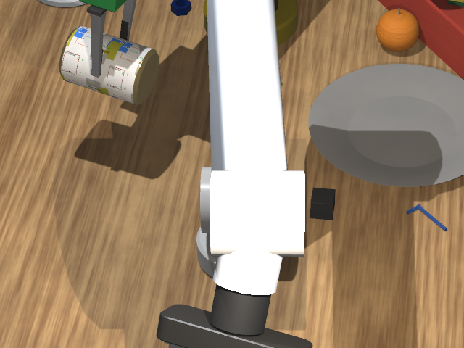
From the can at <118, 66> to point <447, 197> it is 0.5 meters.
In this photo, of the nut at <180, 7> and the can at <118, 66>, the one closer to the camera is the can.
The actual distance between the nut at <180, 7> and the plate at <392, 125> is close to 0.4 meters.
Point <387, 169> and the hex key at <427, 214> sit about 0.1 meters from each other.
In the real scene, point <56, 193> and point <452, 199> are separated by 0.5 meters, point to point.
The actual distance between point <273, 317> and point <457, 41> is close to 0.5 meters.
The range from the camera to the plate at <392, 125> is 2.4 meters.
